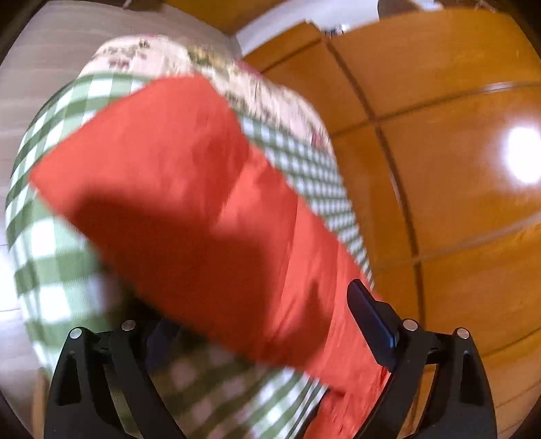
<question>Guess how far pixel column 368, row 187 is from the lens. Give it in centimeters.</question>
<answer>It's roughly 52.0 centimeters from the lens.</answer>
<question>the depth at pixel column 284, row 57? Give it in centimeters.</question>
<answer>The camera is 60.3 centimeters from pixel column 284, row 57.</answer>
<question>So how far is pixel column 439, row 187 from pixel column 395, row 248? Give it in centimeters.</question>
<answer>About 20.3 centimeters.</answer>
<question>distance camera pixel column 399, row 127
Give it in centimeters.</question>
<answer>I'd say 43.8 centimeters.</answer>
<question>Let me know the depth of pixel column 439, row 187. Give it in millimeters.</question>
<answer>It's 395 millimeters away.</answer>
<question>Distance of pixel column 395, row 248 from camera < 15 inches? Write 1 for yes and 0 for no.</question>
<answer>0</answer>
